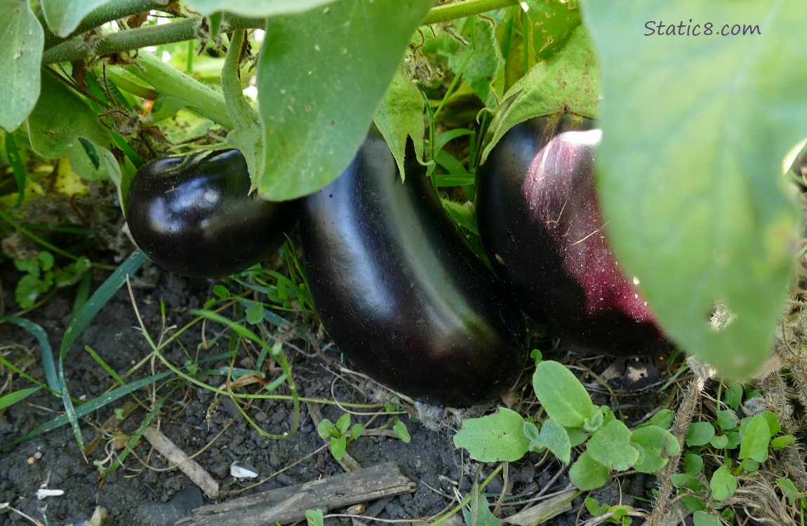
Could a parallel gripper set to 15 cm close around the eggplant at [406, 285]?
Yes
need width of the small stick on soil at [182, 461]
0.8 cm
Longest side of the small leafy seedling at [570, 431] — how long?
10.0 cm
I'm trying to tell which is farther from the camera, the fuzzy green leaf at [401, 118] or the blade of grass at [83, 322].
The blade of grass
